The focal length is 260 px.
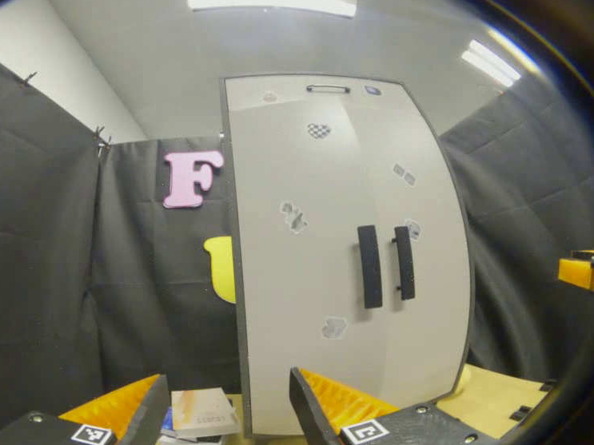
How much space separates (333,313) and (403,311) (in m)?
0.15

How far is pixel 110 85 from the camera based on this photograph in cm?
177.9

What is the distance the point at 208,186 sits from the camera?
3.656 ft

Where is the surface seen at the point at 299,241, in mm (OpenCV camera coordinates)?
(5, 40, 476)

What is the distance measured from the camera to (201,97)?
240.2cm

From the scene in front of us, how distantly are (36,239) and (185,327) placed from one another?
71.3 centimetres

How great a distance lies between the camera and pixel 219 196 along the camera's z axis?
1116 mm

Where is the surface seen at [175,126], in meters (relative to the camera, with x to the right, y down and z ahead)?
(-1.451, -1.456, 2.812)

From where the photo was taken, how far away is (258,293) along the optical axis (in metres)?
0.45

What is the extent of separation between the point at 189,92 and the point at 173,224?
2.16 metres

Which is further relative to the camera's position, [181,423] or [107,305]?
[107,305]

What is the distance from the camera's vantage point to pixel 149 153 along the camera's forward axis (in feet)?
3.57

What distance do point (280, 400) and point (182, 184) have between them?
3.523 ft

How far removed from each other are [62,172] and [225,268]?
2.819 ft

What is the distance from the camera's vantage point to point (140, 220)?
3.182ft

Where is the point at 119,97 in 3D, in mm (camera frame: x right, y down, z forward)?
(-1774, -1680, 2002)

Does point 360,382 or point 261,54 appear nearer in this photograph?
point 360,382

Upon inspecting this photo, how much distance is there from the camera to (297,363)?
0.41 metres

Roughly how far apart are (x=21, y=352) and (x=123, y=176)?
39.40 inches

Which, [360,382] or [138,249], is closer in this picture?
[360,382]

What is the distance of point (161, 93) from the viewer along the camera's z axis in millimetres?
2176

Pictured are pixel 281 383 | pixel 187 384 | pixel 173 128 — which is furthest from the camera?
pixel 173 128

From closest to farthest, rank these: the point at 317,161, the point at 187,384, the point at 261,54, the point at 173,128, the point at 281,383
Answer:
the point at 281,383 → the point at 317,161 → the point at 187,384 → the point at 261,54 → the point at 173,128
